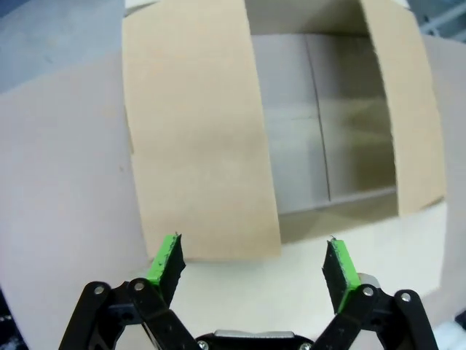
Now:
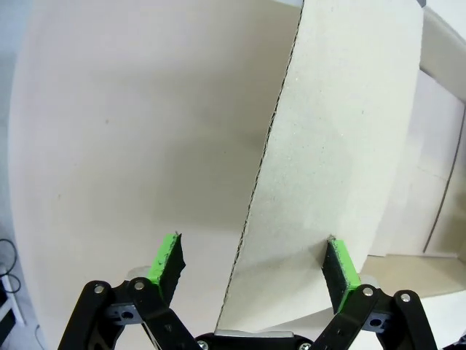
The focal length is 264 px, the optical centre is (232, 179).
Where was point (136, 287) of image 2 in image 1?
on the gripper
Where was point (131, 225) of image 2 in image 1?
[43, 233]
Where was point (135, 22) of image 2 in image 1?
[19, 107]
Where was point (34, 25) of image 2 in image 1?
out of view
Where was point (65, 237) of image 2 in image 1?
[15, 252]
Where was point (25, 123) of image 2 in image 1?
out of view
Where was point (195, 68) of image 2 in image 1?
[50, 122]
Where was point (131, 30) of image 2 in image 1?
[18, 112]
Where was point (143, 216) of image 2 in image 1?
[47, 225]
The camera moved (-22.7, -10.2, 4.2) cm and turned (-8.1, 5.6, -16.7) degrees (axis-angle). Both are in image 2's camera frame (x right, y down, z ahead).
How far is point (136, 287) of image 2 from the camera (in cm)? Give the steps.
Match in image 1: it moves with the camera, so can't triangulate
Depth ≈ 9.3 cm
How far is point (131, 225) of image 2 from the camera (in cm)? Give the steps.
Match in image 1: (43, 233)
Lens distortion: too large to triangulate
Depth ≈ 26.4 cm
